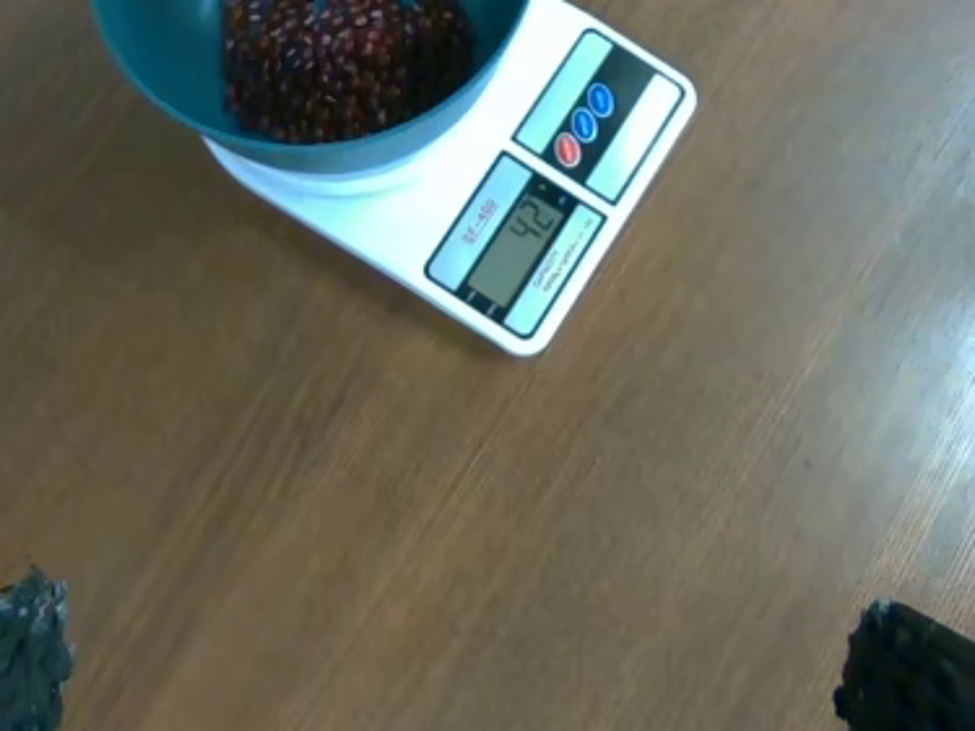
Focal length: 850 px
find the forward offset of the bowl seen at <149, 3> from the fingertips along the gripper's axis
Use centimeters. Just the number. 29.3
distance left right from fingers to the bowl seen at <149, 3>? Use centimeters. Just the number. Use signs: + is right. -12.9
